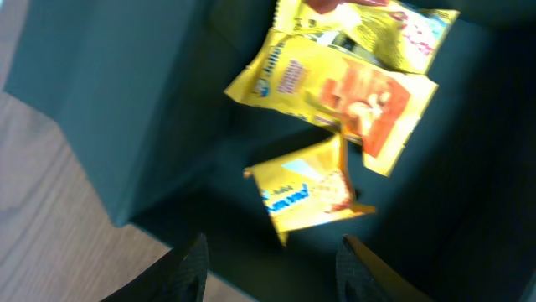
Q1. Is the separation between the yellow Apollo packet at (302, 179) and the tool tip below 20 centimeters? Write 1 for yes and 0 for no.
A1. 1

